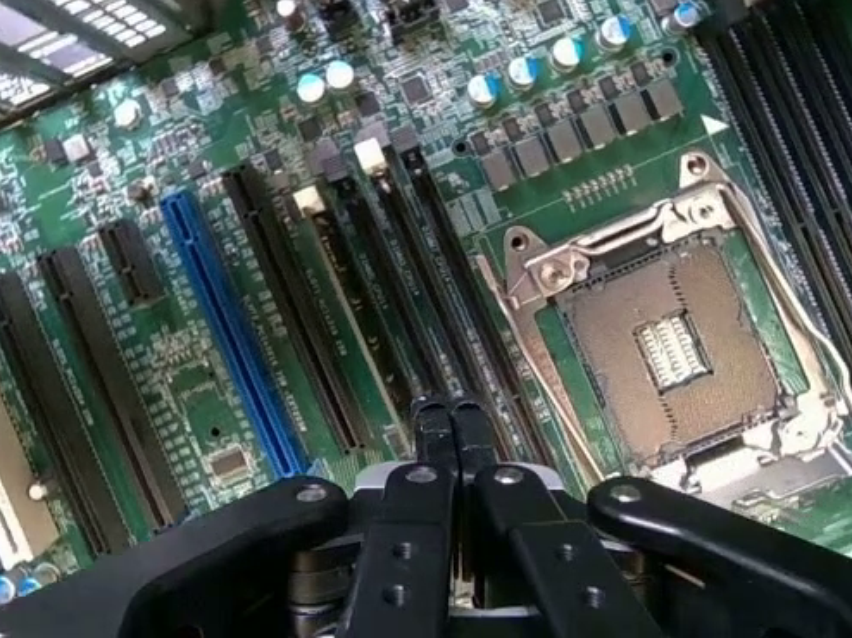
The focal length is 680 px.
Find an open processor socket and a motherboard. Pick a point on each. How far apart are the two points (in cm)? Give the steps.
Open processor socket: pixel (673, 328), depth ≈ 19.8 cm
Motherboard: pixel (535, 69), depth ≈ 19.1 cm
Gap in the image plane ≈ 8.5 cm
Depth gap = 19.8 − 19.1 = 0.7 cm
Total distance = √(gap in the image plane² + depth gap²) = √(8.5² + 0.7²) = 8.5 cm
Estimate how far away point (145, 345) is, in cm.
20.6
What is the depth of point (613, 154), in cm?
19.9
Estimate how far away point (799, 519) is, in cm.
19.7
